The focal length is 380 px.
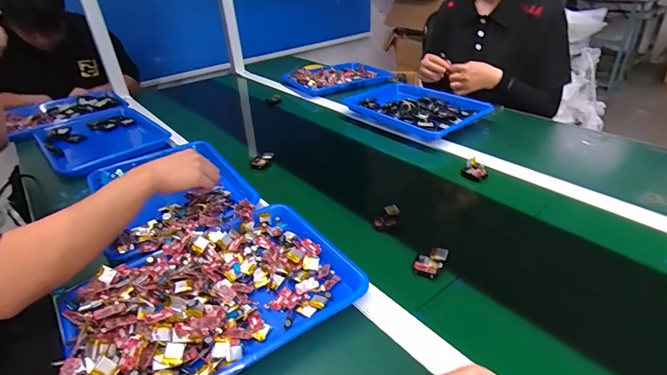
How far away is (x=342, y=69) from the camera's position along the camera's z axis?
124.6cm

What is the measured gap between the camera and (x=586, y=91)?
5.224 feet

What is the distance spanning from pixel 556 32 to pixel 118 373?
3.639 feet

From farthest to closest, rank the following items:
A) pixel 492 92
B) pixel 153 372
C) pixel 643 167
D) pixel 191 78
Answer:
pixel 191 78
pixel 492 92
pixel 643 167
pixel 153 372

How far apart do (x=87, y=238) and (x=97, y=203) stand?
0.050 metres

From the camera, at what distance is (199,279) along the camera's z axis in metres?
0.494

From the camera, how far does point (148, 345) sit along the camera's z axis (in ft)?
1.306

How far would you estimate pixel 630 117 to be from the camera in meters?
2.256

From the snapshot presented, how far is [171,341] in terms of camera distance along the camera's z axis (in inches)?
16.00

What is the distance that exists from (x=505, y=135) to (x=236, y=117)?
1009 millimetres

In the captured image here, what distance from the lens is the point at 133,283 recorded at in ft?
1.596

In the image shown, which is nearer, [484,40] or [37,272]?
[37,272]

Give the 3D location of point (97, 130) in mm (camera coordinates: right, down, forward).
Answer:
(-630, -152, 1009)

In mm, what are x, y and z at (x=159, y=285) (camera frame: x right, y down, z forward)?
(-219, 124, 475)

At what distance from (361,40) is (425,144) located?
1.699 meters

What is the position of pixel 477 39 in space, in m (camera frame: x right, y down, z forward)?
(0.407, -0.417, 1.069)

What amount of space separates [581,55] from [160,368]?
1736mm

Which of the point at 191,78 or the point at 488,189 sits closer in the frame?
the point at 488,189

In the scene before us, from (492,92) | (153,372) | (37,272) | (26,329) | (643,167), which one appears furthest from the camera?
(492,92)

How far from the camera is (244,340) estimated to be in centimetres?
43.3

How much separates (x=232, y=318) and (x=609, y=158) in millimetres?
803

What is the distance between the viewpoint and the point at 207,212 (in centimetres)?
59.7

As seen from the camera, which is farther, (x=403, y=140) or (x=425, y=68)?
(x=425, y=68)
